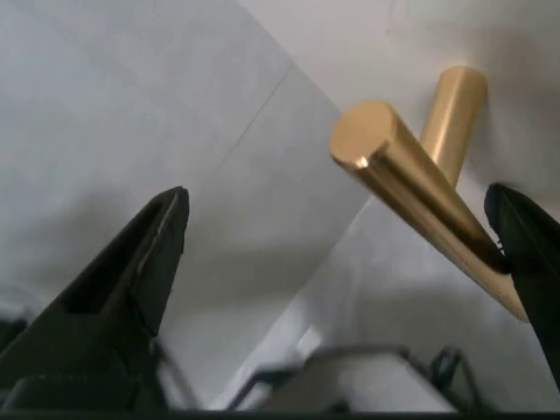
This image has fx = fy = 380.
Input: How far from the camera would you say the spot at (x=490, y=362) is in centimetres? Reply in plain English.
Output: The spot at (x=490, y=362) sits 61.2 cm from the camera.
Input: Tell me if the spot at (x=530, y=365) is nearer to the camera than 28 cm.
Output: No.
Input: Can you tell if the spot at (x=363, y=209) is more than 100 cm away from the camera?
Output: No.
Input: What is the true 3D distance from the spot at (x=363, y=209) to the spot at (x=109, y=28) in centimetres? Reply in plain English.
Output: A string stretched from the spot at (x=363, y=209) to the spot at (x=109, y=28) would measure 58.4 cm.
